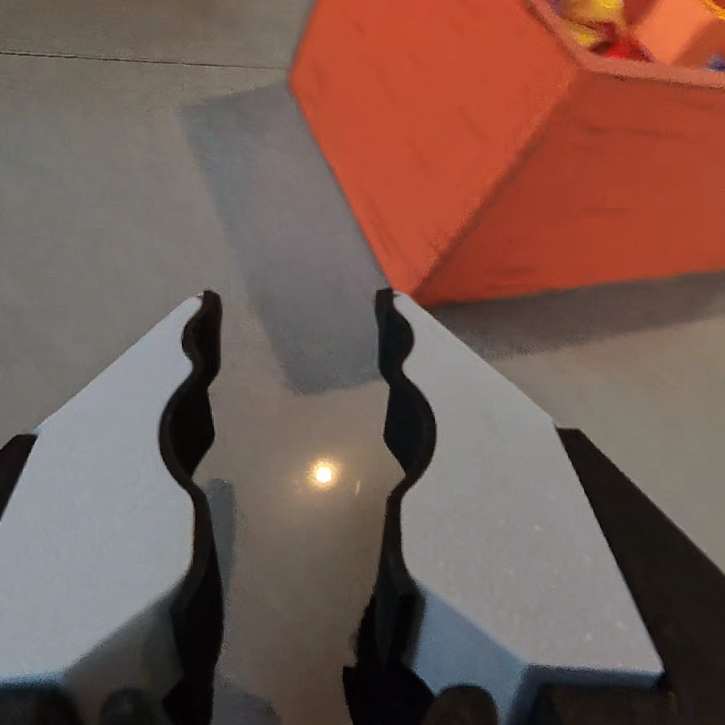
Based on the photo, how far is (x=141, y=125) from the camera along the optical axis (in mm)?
234

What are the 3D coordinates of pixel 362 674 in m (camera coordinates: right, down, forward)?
(-0.001, 0.079, 0.165)

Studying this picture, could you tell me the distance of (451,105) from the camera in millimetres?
204

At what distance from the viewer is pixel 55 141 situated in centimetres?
21.3

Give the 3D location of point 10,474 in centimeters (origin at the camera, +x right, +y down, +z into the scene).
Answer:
(-4.8, 1.5, 8.3)

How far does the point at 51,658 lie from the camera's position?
6.2 centimetres

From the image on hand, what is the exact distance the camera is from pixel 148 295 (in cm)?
19.7

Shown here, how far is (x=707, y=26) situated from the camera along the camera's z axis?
283 mm

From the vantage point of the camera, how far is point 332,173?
26.6 cm

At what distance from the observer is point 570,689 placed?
65 mm

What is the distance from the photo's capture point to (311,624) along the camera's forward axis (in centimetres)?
16.6
